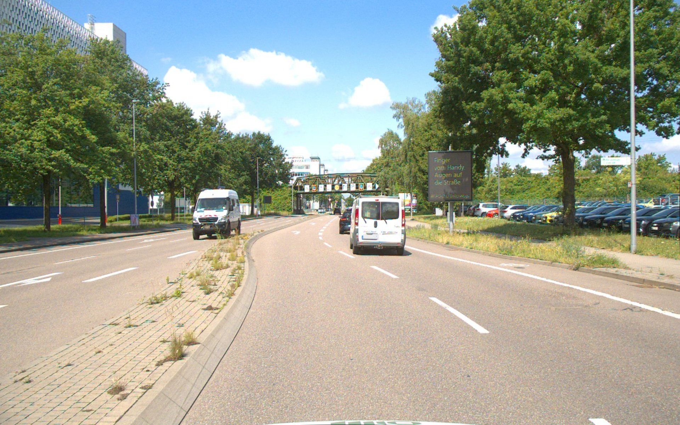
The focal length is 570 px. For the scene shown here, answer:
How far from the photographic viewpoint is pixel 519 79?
2488 centimetres

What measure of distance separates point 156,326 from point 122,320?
745mm

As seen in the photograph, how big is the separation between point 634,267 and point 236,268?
33.4 feet

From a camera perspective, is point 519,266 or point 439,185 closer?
point 519,266

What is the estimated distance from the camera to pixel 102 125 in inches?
1670

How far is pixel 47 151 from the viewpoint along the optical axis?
122 feet

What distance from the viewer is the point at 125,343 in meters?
5.77

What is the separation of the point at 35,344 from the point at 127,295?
3.93 metres

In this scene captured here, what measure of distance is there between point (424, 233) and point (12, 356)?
31.0 metres

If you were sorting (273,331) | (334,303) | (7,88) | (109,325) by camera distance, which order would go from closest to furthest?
(109,325), (273,331), (334,303), (7,88)

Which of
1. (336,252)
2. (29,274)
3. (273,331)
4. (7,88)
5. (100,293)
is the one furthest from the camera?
(7,88)

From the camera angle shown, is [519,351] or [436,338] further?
[436,338]

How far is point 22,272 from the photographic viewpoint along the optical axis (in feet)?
54.5

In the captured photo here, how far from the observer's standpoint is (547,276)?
14.1 metres

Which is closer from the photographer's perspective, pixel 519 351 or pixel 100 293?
pixel 519 351

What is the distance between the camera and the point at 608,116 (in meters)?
26.7

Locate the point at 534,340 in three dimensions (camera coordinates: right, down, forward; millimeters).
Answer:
(2276, 1506, 6878)

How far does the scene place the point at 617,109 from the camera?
2711 cm

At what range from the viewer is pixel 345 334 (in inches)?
281

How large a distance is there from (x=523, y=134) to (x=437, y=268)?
11.2 metres

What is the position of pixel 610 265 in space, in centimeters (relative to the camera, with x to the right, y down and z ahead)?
(717, 145, 1549)

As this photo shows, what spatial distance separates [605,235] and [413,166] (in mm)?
43132

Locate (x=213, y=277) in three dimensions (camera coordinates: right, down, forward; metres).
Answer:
(-2.68, 1.31, 11.55)
